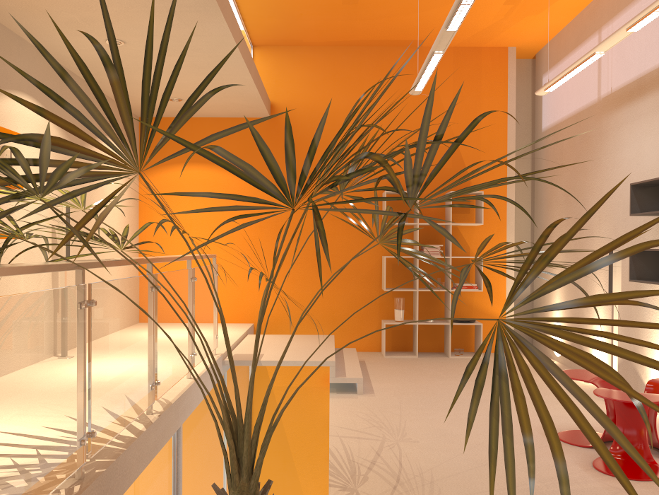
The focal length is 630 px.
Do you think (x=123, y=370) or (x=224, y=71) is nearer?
(x=123, y=370)

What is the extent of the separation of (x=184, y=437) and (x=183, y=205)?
411 cm

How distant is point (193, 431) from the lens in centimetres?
464

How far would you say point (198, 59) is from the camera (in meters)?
5.47

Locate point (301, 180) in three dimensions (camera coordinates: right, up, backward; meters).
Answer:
(-0.08, 0.19, -1.83)

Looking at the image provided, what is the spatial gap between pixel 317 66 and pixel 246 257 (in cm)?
256

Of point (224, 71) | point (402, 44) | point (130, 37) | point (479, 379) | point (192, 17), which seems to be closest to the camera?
point (479, 379)

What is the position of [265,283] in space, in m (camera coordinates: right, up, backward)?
(-0.80, -0.46, -7.92)

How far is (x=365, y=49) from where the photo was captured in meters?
7.92

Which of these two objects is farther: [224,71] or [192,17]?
[224,71]

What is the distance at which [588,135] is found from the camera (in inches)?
256

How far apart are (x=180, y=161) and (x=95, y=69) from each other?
220 cm

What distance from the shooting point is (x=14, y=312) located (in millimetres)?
1981

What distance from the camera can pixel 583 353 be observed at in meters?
1.68

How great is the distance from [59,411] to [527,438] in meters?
1.68

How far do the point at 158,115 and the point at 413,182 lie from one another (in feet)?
2.86

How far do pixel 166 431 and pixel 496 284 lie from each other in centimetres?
525

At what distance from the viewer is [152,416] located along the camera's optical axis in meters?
3.56

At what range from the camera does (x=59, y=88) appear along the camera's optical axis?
5606 mm

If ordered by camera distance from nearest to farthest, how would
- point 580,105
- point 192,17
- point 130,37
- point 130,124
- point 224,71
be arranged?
1. point 130,124
2. point 192,17
3. point 130,37
4. point 224,71
5. point 580,105

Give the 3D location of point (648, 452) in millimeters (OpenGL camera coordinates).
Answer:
(1967, -1260, -3856)

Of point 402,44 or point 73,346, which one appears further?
point 402,44

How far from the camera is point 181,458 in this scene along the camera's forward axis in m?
4.09
